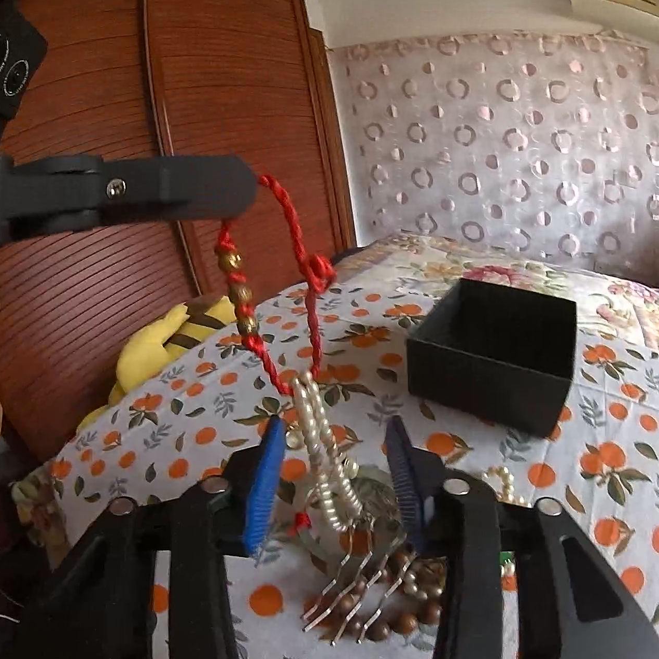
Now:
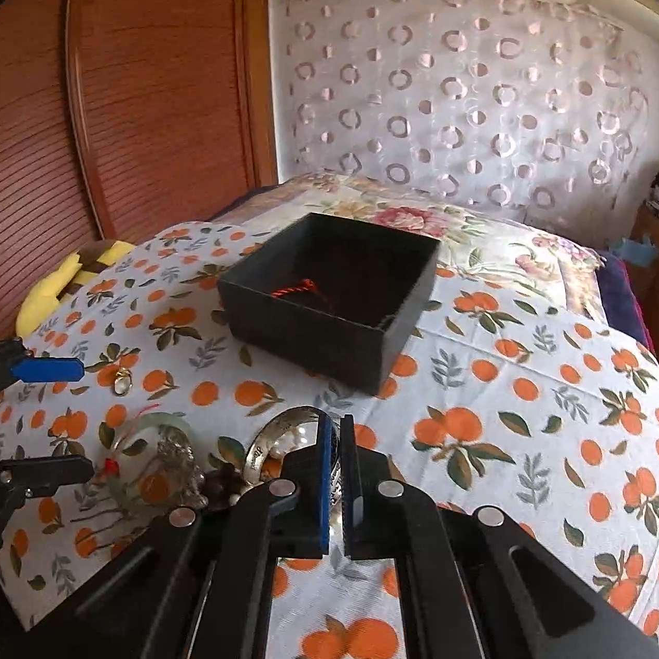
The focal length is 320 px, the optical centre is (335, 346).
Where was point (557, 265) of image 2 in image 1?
[633, 310]
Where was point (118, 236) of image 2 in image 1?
[214, 291]
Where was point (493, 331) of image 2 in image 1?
[617, 377]
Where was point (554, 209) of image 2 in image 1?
[620, 253]
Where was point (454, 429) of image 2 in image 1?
[607, 459]
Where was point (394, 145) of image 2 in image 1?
[466, 203]
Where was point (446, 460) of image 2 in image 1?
[606, 484]
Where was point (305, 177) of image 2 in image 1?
[389, 239]
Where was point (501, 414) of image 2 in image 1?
[636, 444]
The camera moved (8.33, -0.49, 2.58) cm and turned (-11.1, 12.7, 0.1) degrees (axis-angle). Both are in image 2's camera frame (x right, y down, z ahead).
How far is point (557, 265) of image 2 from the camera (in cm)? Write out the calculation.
Same point in image 1: (633, 310)
Lens distortion: too large to triangulate
Depth ≈ 85.4 cm
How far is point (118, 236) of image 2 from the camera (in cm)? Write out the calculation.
Same point in image 1: (214, 291)
Lens distortion: too large to triangulate
Depth ≈ 74.5 cm
